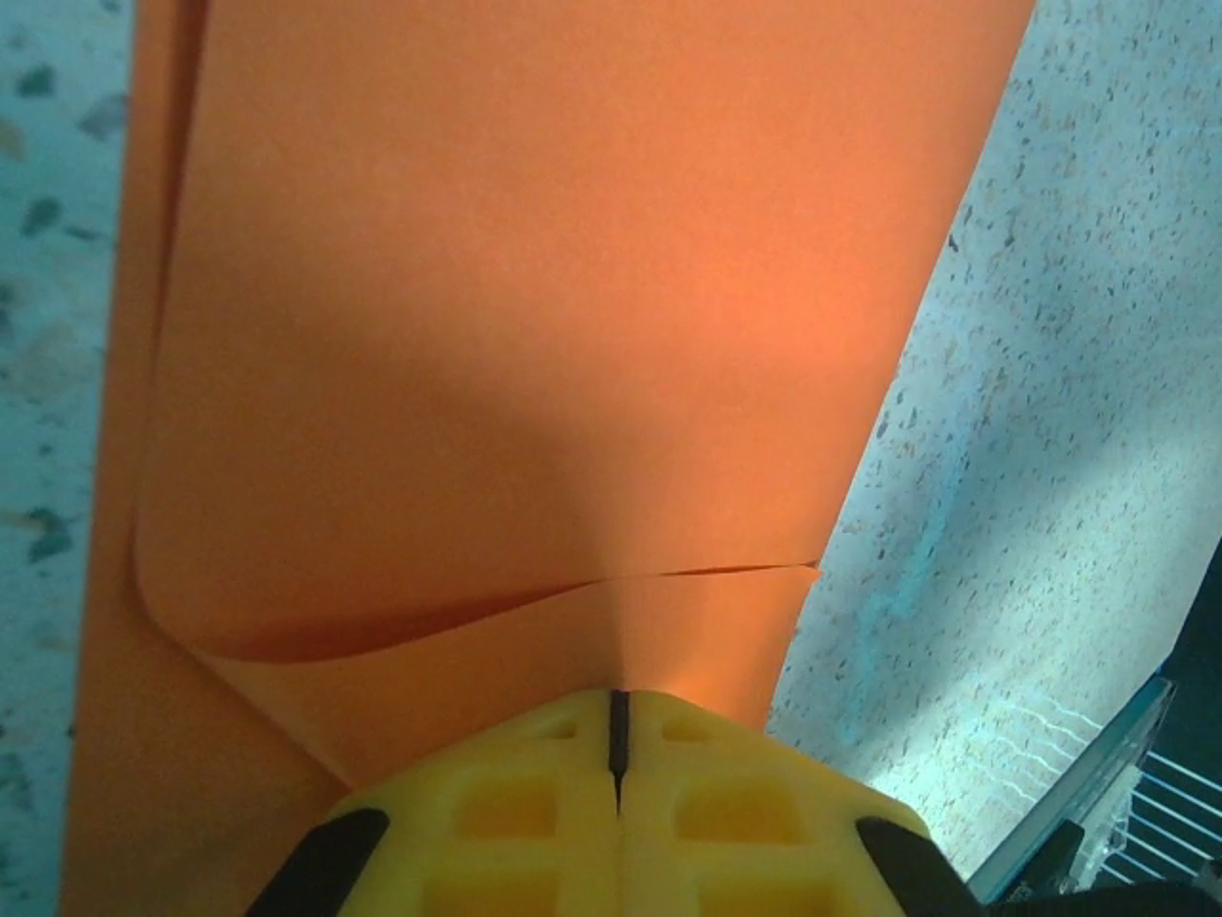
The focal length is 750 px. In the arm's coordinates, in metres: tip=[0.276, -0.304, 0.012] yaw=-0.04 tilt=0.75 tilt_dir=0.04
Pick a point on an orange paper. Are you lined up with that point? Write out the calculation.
Orange paper: pixel (516, 304)
Going straight down, the gripper lands at: (604, 717)
Error right in the picture ≈ -0.010 m
Error up in the picture ≈ 0.055 m
Picture right, in the arm's axes = (cos(yaw), sin(yaw)) = (cos(-0.04), sin(-0.04)) = (0.999, -0.040)
Picture up, in the arm's axes = (-sin(yaw), cos(yaw)) = (0.040, 0.999)
Move = error right · picture right + error up · picture up = -0.010 · (0.999, -0.040) + 0.055 · (0.040, 0.999) = (-0.008, 0.055) m
New position = tip + move = (0.276, -0.304) + (-0.008, 0.055) = (0.268, -0.249) m
Distance to move = √((-0.008)² + 0.055²) = 0.056 m
Lined up (within 0.02 m)? 0.056 ≥ 0.02, so no
